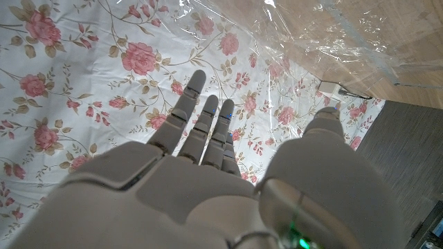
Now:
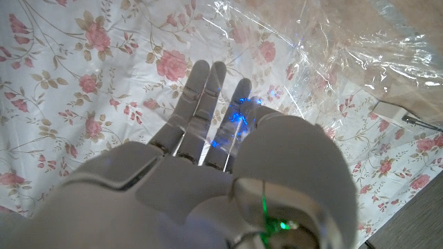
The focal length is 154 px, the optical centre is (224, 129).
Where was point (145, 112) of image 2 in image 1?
[112, 112]
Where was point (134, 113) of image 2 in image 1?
[99, 114]
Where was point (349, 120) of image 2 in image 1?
[303, 99]
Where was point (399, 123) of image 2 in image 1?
[336, 96]
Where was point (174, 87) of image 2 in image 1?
[144, 82]
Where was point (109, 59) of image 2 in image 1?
[60, 54]
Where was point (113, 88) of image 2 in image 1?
[71, 88]
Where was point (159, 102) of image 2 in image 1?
[128, 99]
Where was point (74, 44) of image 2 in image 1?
[10, 38]
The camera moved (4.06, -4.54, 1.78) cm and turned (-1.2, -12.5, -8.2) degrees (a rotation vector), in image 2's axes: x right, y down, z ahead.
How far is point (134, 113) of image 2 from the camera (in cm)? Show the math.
Same point in image 1: (99, 114)
Lens distortion: small
Corrected for the turn = (99, 114) rotated by (1.2, 12.5, 8.2) degrees = (150, 100)
Parallax in x = 150 − 134 = 16 px
Pixels from centre = 150 − 224 = -74 px
Depth = (focal length × move right − pixels from centre × move ahead) ÷ parallax = (154 × 4.06 − (-74) × 1.78) ÷ 16 = (625.24 − (-131.72)) ÷ 16 = 756.96 ÷ 16 = 47.3 cm
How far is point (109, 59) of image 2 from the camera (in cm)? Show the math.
Same point in image 1: (60, 54)
Lens distortion: small, but non-square pixels can throw off triangulation
Depth by eye ≈ 42.7 cm
